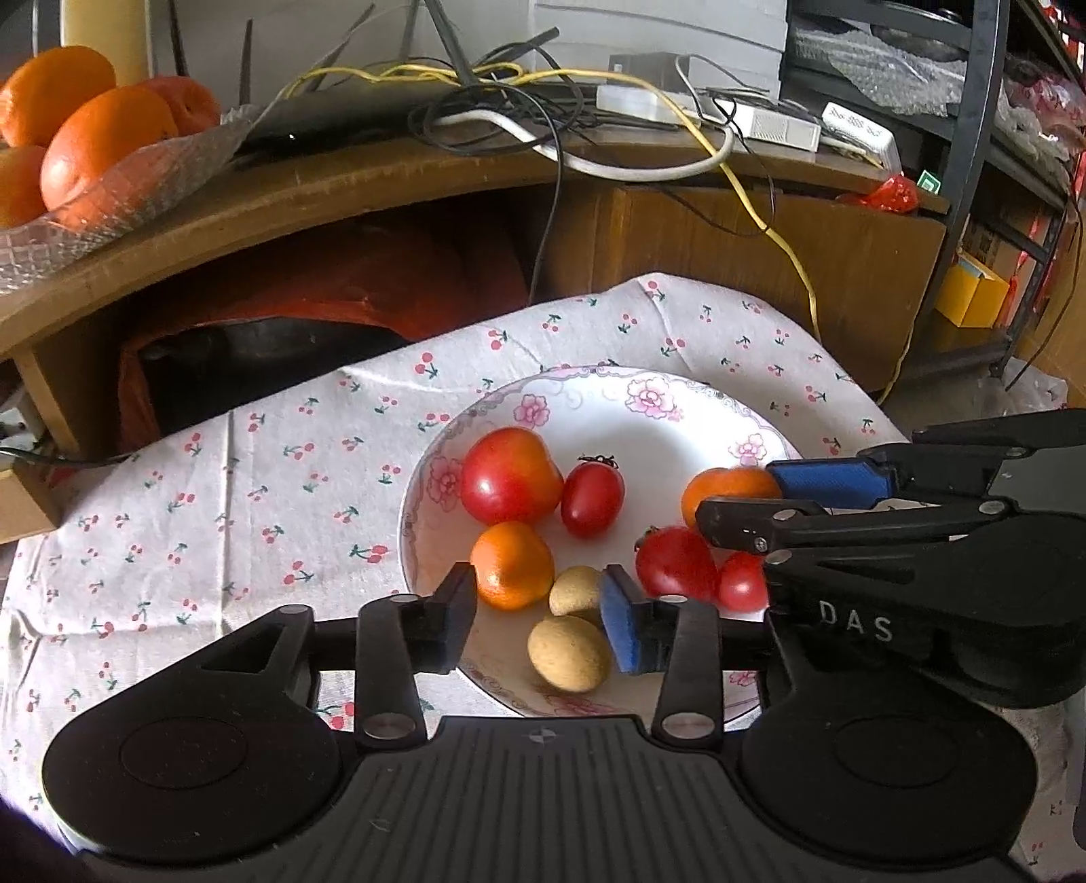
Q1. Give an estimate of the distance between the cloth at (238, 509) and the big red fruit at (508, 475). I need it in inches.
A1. 6.0 inches

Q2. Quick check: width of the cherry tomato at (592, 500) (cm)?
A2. 2.6 centimeters

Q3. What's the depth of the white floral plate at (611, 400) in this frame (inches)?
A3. 10.2 inches

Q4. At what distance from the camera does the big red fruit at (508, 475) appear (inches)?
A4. 7.9 inches

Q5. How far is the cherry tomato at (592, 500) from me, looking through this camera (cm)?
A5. 21.1 centimeters

